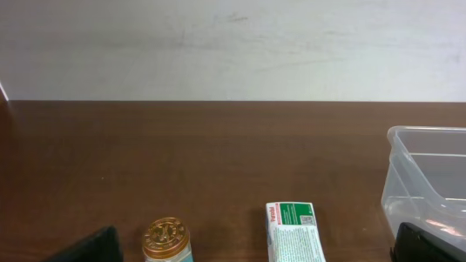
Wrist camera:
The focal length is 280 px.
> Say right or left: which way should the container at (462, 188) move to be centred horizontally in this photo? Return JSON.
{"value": "left"}
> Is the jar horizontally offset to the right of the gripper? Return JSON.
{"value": false}
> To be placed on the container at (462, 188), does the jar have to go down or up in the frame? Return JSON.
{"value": "up"}
